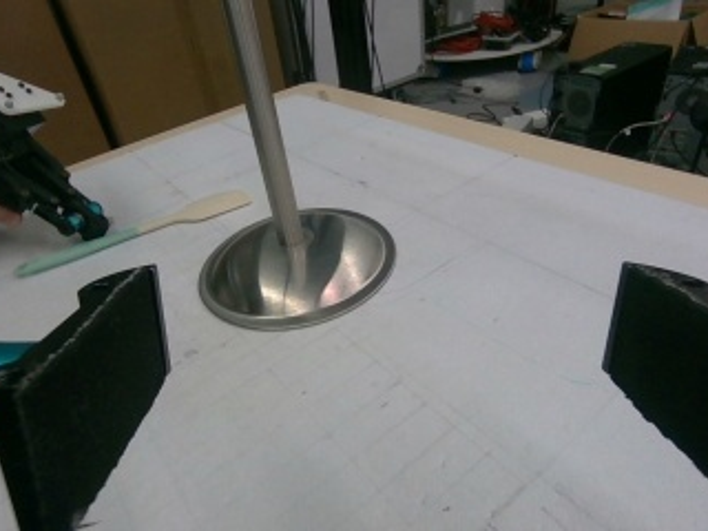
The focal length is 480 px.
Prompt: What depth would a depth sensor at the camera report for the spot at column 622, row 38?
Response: 90.8 inches

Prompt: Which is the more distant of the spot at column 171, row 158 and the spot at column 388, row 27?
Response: the spot at column 388, row 27

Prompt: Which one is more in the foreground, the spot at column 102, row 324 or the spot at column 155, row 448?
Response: the spot at column 102, row 324

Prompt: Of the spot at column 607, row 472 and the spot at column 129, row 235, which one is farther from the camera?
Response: the spot at column 129, row 235

